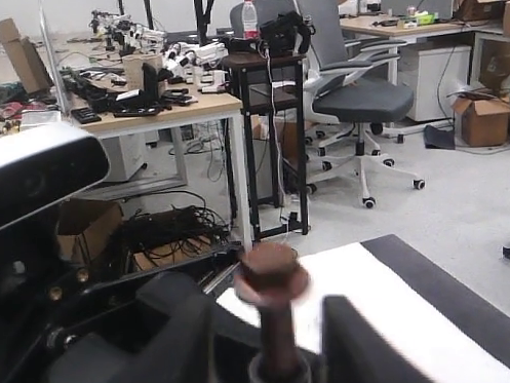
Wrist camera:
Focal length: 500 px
Could a parallel gripper set to 0.1 m close around the cardboard box located at (x=482, y=119)?
no
Checking: how far is the cardboard box located at (x=482, y=119) from my camera right now?
3.22 m
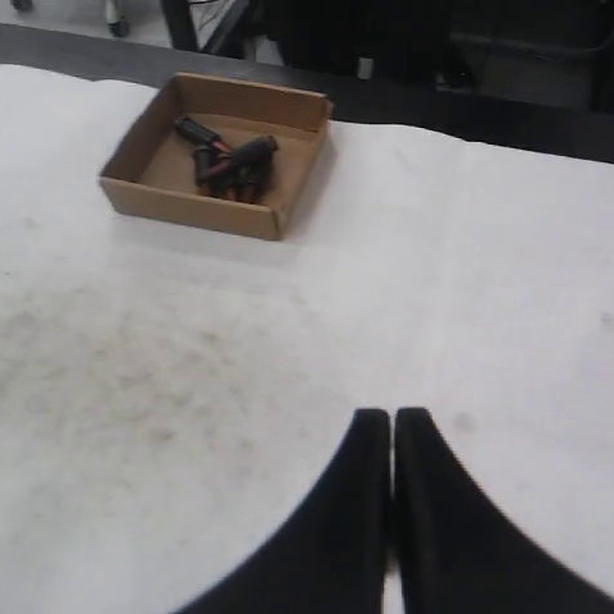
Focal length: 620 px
Checking: how far is the cardboard box located at (x=279, y=115) from my camera right now?
0.63 m
